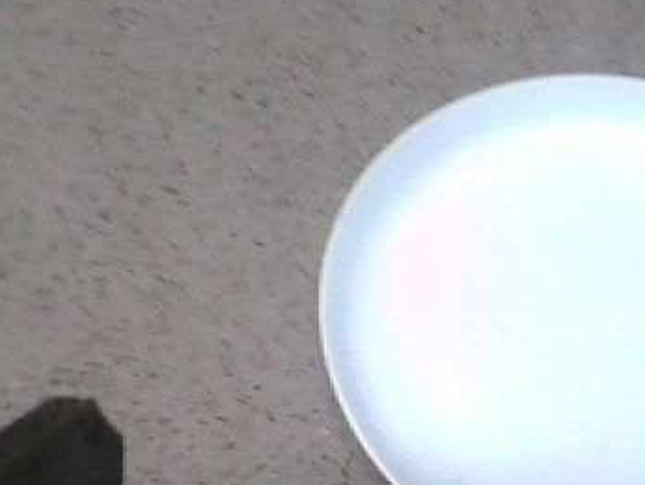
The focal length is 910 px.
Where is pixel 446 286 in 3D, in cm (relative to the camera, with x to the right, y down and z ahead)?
(4.2, 1.5, 30.4)

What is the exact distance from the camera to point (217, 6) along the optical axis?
0.380m

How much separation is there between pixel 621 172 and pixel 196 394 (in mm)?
169

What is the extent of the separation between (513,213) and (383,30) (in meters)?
0.100

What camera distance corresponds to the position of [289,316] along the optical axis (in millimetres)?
302

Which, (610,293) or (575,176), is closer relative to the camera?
(610,293)

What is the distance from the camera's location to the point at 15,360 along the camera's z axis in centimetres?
29.6

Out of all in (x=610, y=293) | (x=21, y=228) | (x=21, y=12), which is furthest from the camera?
(x=21, y=12)

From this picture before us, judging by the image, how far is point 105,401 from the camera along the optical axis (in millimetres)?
288

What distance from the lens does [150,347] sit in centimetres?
29.7

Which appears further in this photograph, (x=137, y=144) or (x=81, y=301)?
(x=137, y=144)

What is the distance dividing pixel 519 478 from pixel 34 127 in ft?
0.703

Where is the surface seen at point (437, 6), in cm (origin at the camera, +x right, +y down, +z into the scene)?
(4.7, -9.7, 37.6)

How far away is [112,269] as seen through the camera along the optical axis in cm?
31.3

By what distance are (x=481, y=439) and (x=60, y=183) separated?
172 mm

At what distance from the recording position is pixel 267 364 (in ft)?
0.960

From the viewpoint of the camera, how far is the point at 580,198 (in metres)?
0.321

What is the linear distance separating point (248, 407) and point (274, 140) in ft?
0.345

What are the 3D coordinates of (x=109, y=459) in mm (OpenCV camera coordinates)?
(-24, 24, 105)

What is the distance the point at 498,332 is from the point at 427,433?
1.69 inches

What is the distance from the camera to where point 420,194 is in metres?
0.317

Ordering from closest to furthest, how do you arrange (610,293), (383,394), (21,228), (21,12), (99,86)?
(383,394)
(610,293)
(21,228)
(99,86)
(21,12)
